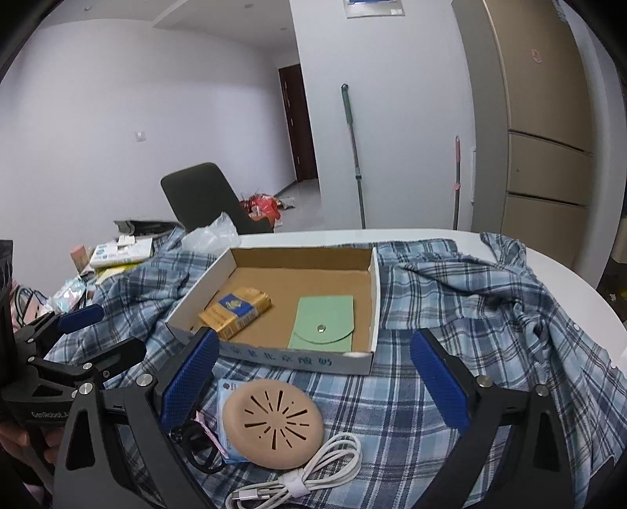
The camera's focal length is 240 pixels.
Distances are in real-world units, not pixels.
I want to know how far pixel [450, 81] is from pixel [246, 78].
273.4 cm
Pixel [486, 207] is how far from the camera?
96.0 cm
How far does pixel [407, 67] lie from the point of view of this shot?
89.8 cm
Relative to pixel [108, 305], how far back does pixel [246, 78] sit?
217.7 cm
